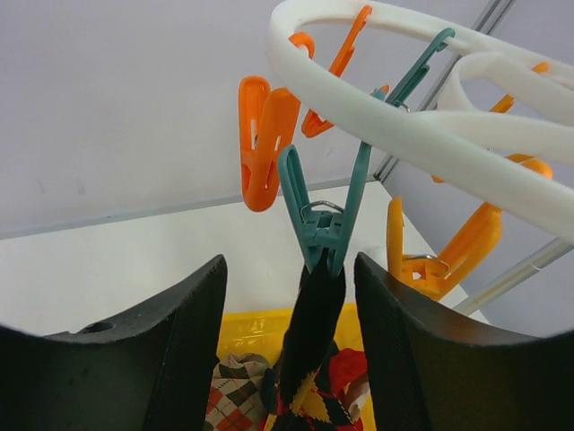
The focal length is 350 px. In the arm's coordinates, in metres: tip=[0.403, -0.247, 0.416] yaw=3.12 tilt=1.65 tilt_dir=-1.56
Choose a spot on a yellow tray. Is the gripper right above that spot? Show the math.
Yellow tray: at (247, 332)
Where the gripper would land: (288, 261)
Offset right in the picture ≈ 0.055 m (measured parallel to the ground, though from here the point appears left of the landing spot)
Offset up in the picture ≈ 0.153 m (measured parallel to the ground, though from here the point appears below the landing spot)
Picture right, in the arm's axes = (cos(yaw), sin(yaw)) = (cos(3.12), sin(3.12)) = (-1.000, 0.022)
Picture up, in the arm's axes = (-sin(yaw), cos(yaw)) = (-0.022, -1.000)
Move = offset right × picture right + offset up × picture up = 0.055 × (-1.000, 0.022) + 0.153 × (-0.022, -1.000) = (-0.058, -0.152) m
New position = tip + move = (0.403, -0.247) + (-0.058, -0.152) = (0.345, -0.399) m
Distance to move = √((-0.058)² + (-0.152)²) = 0.163 m
Lined up (within 0.02 m)? 0.163 ≥ 0.02, so no
